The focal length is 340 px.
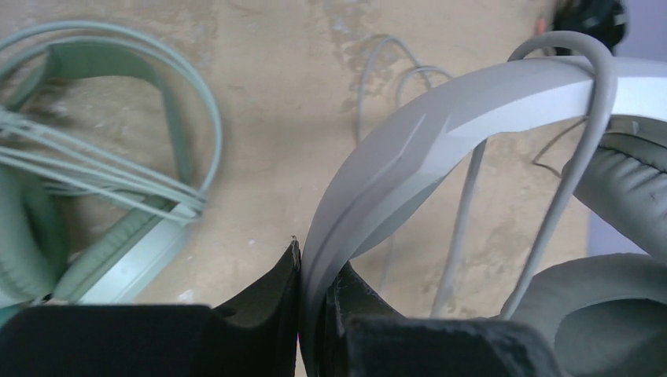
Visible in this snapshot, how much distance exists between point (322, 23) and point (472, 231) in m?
0.38

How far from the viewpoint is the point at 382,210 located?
9.0 centimetres

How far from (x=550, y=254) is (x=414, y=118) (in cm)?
69.3

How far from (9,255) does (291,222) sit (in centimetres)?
23.7

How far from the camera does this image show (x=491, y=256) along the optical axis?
56.5 cm

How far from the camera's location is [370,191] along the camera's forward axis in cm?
9.1

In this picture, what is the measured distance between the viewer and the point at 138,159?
31.0 centimetres

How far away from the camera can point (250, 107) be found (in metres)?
0.35

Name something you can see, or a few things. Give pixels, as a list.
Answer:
- grey ear cup (621, 314)

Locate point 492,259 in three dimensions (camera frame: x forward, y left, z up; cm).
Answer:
(56.7, -26.0, -11.5)

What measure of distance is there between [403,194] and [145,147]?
301 millimetres

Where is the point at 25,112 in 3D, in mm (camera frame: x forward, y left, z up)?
(269, 252, 64)

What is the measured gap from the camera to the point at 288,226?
387mm

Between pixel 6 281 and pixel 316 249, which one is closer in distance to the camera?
pixel 316 249

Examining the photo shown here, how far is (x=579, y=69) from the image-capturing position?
8.7 centimetres

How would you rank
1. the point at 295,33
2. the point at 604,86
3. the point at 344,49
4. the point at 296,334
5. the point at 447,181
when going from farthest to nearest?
the point at 447,181
the point at 344,49
the point at 295,33
the point at 296,334
the point at 604,86

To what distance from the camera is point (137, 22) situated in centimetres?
29.7

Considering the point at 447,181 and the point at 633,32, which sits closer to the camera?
the point at 447,181
